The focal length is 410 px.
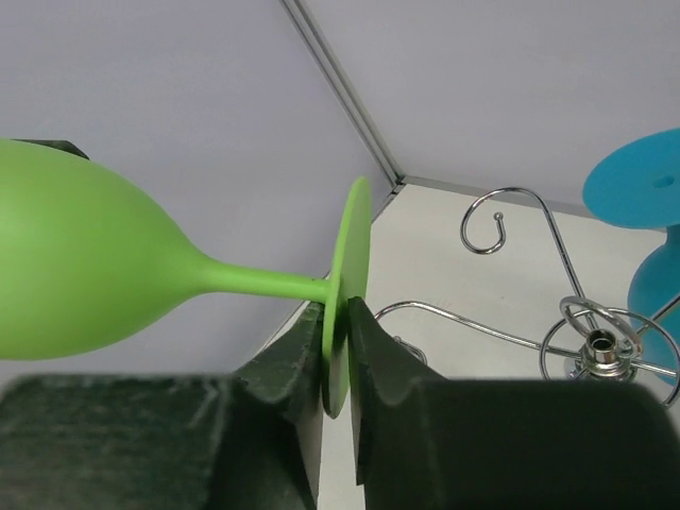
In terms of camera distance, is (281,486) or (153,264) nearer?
(281,486)

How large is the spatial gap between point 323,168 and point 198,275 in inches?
30.07

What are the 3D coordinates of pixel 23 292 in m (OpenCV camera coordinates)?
(-0.094, 0.010, 0.121)

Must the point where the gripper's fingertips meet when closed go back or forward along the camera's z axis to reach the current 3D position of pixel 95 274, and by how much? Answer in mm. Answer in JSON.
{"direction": "back", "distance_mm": 21}

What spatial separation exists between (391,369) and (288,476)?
0.094ft

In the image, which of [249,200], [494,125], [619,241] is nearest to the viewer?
[619,241]

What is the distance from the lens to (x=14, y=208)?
0.12m

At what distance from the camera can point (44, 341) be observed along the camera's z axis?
0.422 ft

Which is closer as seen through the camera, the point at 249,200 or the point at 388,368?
the point at 388,368

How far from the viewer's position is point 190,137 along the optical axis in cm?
70.0

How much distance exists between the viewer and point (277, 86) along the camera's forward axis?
767mm

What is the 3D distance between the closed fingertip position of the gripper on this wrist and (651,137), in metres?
0.22

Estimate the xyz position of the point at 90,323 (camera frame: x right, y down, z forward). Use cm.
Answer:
(-8.1, 2.1, 13.2)

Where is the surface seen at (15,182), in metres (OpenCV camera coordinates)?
(-0.100, -0.023, 0.126)

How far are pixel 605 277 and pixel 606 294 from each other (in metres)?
0.03

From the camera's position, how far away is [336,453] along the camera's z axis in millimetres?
590

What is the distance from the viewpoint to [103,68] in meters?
0.60

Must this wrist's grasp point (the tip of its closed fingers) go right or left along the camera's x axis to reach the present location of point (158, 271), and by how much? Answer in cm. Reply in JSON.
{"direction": "left", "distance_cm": 5.9}

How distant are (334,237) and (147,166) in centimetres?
41.8

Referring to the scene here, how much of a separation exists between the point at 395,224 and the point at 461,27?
1.272 ft

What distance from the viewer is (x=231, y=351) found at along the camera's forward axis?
0.87m

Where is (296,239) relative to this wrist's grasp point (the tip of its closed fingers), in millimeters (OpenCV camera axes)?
(-94, -57, 736)

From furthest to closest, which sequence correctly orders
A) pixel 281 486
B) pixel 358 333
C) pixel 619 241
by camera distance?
1. pixel 619 241
2. pixel 358 333
3. pixel 281 486

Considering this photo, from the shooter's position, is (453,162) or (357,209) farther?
(453,162)

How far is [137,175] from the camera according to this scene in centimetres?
66.8

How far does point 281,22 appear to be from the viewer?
736mm

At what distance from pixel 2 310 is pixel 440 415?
13.7 cm
